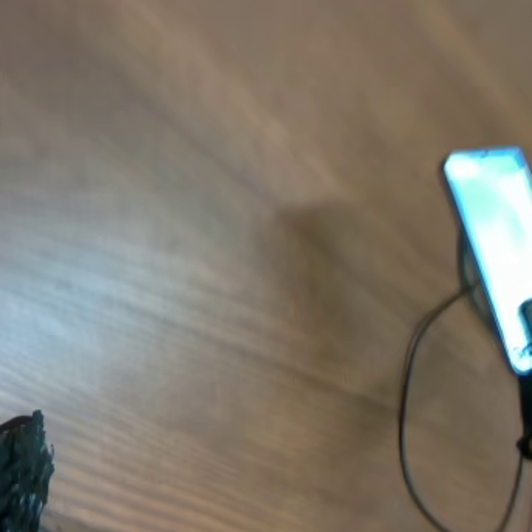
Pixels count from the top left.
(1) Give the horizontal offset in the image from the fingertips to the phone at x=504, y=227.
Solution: 15.2 cm to the right
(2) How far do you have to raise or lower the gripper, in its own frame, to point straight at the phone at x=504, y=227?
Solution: 6.2 cm down
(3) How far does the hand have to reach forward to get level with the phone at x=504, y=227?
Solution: 26.9 cm
